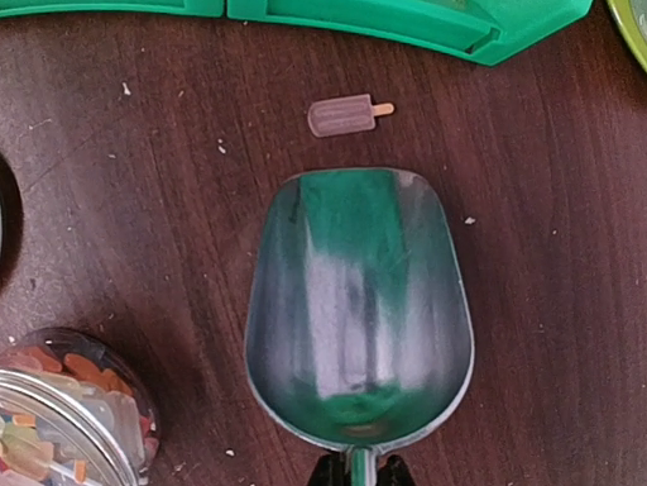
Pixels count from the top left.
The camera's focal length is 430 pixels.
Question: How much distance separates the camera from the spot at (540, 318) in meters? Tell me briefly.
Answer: Roughly 0.201 m.

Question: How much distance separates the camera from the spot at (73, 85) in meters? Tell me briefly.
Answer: Roughly 0.149 m.

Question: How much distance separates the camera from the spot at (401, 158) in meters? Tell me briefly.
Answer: Roughly 0.179 m.

